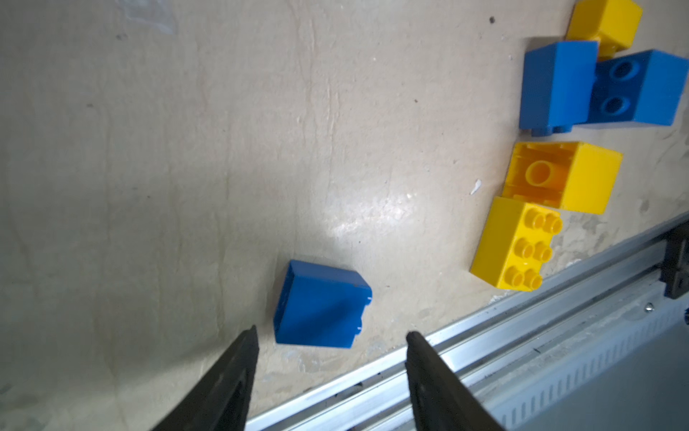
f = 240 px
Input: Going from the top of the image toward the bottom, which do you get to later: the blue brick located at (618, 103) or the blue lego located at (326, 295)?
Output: The blue lego.
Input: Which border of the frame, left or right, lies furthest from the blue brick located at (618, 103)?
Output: Left.
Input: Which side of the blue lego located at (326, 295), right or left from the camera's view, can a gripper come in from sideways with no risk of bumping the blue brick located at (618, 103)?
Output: Left.
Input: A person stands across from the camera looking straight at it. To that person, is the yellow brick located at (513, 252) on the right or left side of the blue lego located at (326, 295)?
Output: Left.
